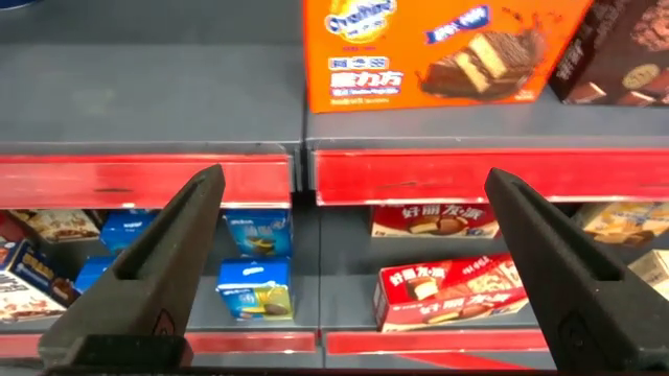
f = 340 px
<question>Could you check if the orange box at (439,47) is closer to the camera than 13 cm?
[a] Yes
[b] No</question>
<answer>[b]</answer>
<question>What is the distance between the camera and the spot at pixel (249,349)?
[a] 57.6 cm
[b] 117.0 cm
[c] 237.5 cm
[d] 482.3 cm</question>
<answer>[a]</answer>
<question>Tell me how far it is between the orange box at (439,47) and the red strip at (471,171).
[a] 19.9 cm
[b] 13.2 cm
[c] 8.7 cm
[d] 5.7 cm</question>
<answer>[c]</answer>
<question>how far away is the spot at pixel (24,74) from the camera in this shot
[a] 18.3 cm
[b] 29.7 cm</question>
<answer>[b]</answer>
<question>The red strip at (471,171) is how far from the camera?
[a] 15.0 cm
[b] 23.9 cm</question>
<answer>[b]</answer>
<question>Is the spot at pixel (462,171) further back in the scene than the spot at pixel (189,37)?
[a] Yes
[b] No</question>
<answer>[b]</answer>
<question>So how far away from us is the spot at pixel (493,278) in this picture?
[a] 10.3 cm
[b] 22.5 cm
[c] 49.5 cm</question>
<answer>[c]</answer>
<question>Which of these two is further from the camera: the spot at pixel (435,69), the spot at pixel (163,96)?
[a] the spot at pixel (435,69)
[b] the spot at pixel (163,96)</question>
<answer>[b]</answer>
